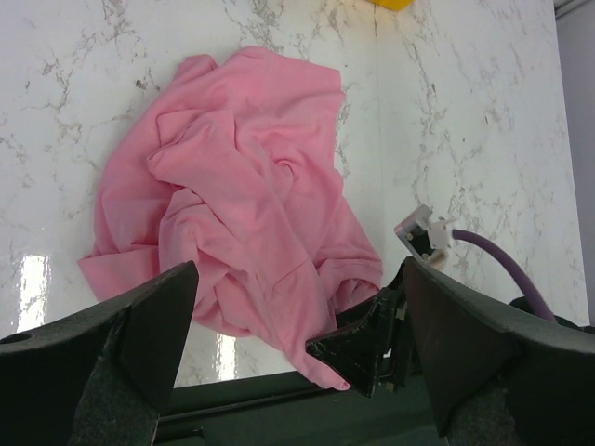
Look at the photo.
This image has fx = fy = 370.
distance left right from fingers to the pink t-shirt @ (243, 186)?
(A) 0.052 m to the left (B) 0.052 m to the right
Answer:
A
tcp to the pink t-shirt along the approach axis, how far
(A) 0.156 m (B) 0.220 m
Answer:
A
